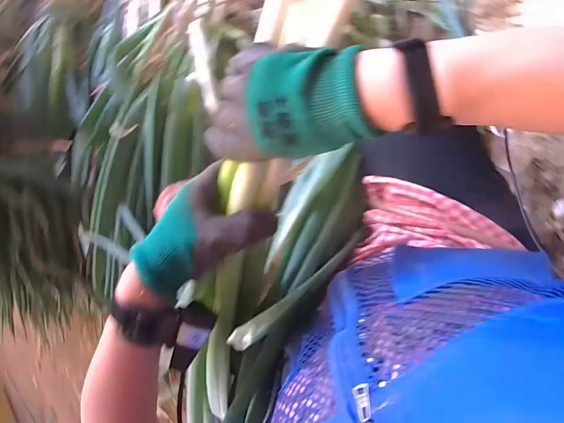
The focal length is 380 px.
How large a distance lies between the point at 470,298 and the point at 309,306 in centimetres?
18.5

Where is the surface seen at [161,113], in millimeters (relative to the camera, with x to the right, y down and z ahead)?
(-236, -175, 683)

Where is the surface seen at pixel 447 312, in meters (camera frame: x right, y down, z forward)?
(0.107, 0.071, 0.232)

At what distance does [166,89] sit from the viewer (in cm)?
68.5

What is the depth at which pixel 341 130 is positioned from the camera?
27.0 cm

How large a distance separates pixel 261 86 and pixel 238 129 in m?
0.039

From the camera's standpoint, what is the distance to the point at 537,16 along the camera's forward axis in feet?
2.282

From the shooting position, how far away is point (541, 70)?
0.183 m

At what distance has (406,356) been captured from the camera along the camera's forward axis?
22.4 centimetres

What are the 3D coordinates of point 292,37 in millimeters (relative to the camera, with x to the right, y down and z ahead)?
(4, -144, 296)

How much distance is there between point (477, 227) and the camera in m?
0.431

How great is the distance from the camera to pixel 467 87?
214mm

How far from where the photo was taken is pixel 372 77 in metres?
0.239

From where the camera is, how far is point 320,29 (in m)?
0.281
